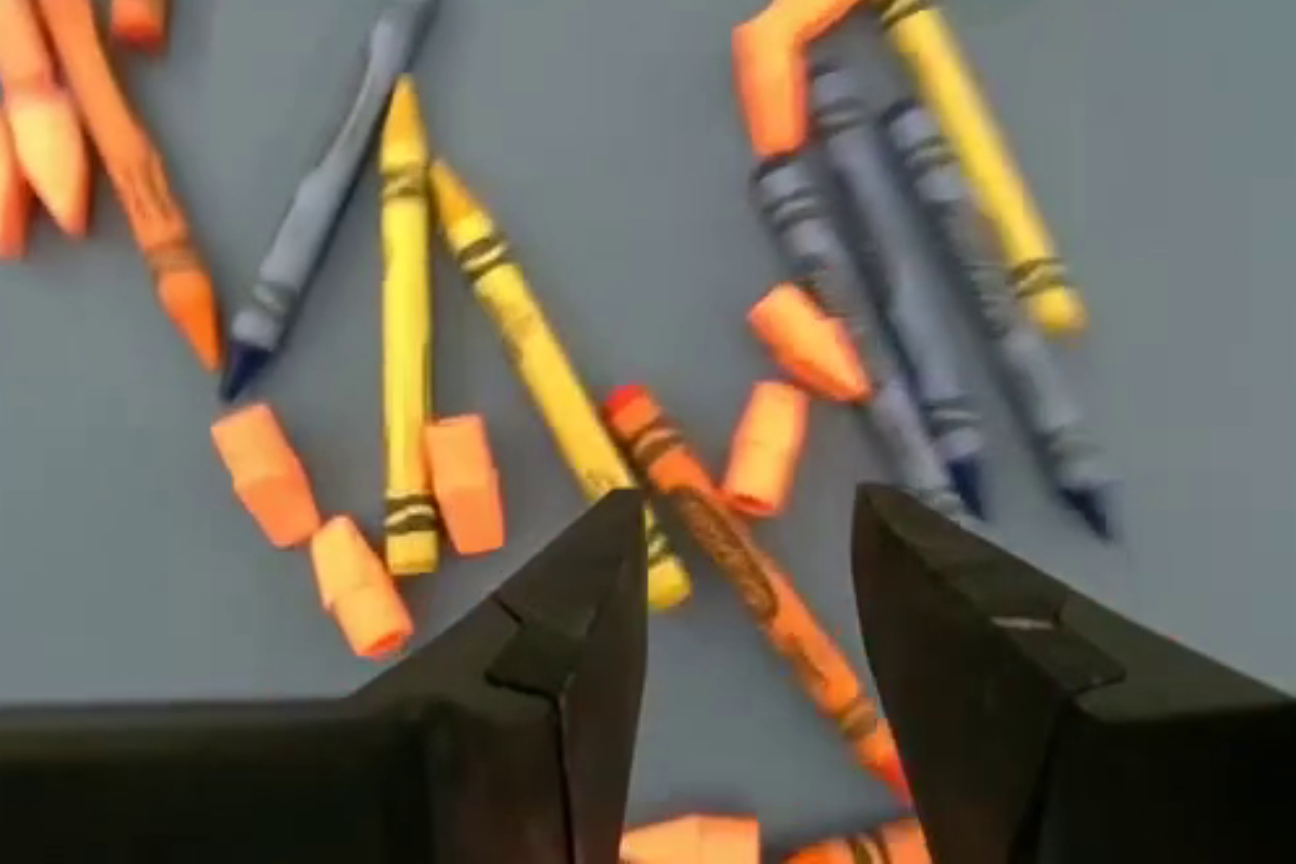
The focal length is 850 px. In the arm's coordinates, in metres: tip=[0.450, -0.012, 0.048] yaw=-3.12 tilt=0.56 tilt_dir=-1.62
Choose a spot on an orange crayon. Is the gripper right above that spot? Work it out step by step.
Orange crayon: at (709, 532)
Going straight down, the gripper lands at: (714, 542)
Offset right in the picture ≈ -0.001 m
Offset up in the picture ≈ 0.002 m
Picture right, in the arm's axes = (cos(yaw), sin(yaw)) = (cos(-3.12), sin(-3.12)) = (-1.000, -0.022)
Picture up, in the arm's axes = (-sin(yaw), cos(yaw)) = (0.022, -1.000)
Move = offset right × picture right + offset up × picture up = -0.001 × (-1.000, -0.022) + 0.002 × (0.022, -1.000) = (0.001, -0.002) m
Target = tip + move = (0.450, -0.012) + (0.001, -0.002) = (0.451, -0.014) m
Distance to move = √(0.001² + (-0.002)²) = 0.002 m
Lined up (within 0.02 m)? 0.002 < 0.02, so yes
